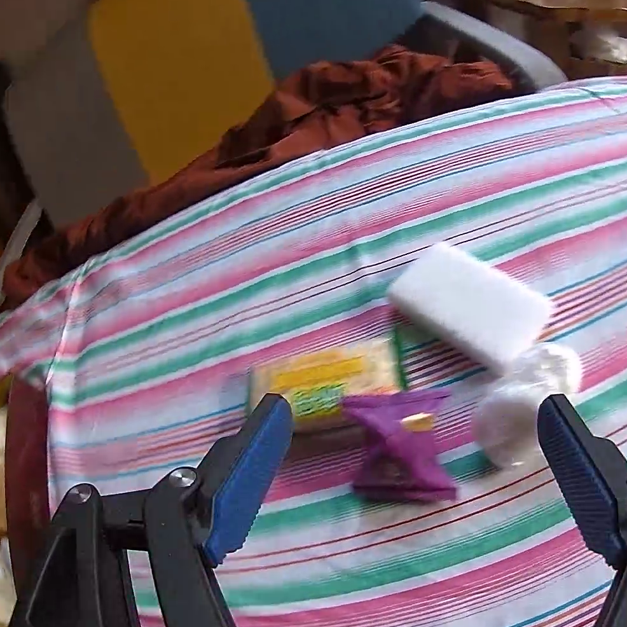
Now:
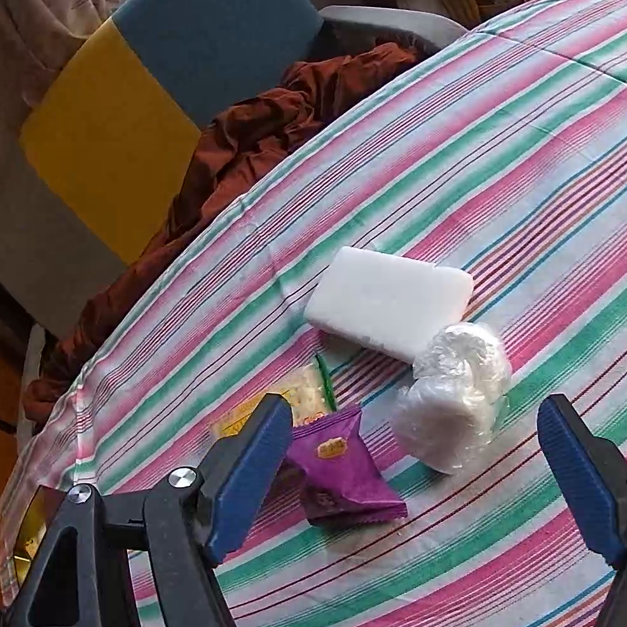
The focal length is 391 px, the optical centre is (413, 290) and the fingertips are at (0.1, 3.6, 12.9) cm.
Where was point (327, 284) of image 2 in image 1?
[417, 269]
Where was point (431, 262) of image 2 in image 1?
[517, 282]
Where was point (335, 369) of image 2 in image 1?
[404, 350]
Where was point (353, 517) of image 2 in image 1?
[399, 492]
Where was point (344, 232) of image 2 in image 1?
[433, 226]
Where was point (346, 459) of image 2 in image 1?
[426, 436]
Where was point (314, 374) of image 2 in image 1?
[389, 349]
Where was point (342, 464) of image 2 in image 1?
[422, 440]
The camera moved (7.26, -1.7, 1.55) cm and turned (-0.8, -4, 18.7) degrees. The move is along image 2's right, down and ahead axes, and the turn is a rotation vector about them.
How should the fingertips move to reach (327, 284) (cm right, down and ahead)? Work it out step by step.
Match in image 1: (417, 269)
Lens distortion: small
Corrected for the turn = (417, 269) rotated by (0.8, 4, -18.7) degrees = (436, 259)
Shift in x = 436 - 327 = 109 px
Pixels from centre = 436 - 413 = 23 px
Depth = (focal length × move right - pixels from centre × move ahead) / shift = (391 × 7.26 - 23 × 1.55) / 109 = (2838.66 - 35.65) / 109 = 2803.01 / 109 = 25.7 cm
Right of the camera = (x - centre x) × depth / focal length = (327 - 413) × 25.7 / 391 = -5.7 cm
Down from the camera = (y - centre y) × depth / focal length = (284 - 290) × 25.7 / 391 = -0.4 cm
Offset = (right, down, depth) - fingertips = (-5.7, -0.4, 25.7) - (0.1, 3.6, 12.9) = (-5.8, -4.0, 12.8) cm
Between the fingers? no
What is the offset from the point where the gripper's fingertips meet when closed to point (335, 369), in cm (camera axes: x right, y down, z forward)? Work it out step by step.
Match in image 1: (404, 350)
Lens distortion: small
Corrected for the turn = (404, 350) rotated by (0.8, 4, -18.7) degrees = (450, 340)
Shift in x = 450 - 335 = 115 px
Pixels from centre = 450 - 413 = 37 px
Depth = (focal length × move right - pixels from centre × move ahead) / shift = (391 × 7.26 - 37 × 1.55) / 115 = (2838.66 - 57.35) / 115 = 2781.31 / 115 = 24.2 cm
Right of the camera ≈ -5.0 cm
Down from the camera ≈ 5.0 cm
Offset = (right, down, depth) - fingertips = (-5.0, 5.0, 24.2) - (0.1, 3.6, 12.9) = (-5.1, 1.4, 11.3) cm
Between the fingers? no
